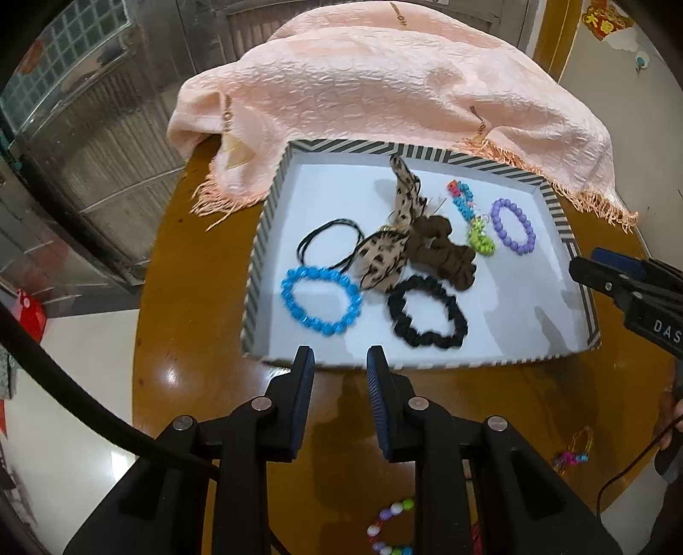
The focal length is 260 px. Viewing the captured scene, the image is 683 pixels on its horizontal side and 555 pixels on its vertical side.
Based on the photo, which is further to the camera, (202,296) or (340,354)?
(202,296)

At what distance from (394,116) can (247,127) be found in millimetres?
189

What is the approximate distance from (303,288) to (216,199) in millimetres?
162

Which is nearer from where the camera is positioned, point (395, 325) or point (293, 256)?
point (395, 325)

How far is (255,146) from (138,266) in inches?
48.36

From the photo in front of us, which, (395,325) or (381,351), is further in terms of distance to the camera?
(395,325)

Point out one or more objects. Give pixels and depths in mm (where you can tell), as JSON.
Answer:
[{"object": "brown glossy worktop", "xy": [192, 278], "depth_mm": 234}, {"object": "thin black hair tie", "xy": [341, 222]}, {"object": "black scrunchie", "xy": [427, 339], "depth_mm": 196}, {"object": "peach shawl", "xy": [384, 86], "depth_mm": 241}, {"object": "leopard-print bow", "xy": [379, 255], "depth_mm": 179}, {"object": "short colourful chain", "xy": [465, 205]}]

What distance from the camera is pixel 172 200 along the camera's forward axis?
0.926 ft

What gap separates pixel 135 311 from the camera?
1.064 m

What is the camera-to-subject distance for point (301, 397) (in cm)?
9.0

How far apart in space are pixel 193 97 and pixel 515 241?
400 millimetres

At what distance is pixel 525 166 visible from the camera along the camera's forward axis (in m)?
0.301

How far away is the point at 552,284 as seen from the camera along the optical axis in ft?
0.735

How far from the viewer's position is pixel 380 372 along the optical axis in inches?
3.87

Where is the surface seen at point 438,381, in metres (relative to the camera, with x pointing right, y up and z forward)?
(0.078, -0.076, 0.192)

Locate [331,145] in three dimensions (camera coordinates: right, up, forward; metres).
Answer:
(-0.011, 0.155, 0.257)

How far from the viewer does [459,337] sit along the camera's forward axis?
0.629 ft

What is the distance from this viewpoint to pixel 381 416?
8.2 cm
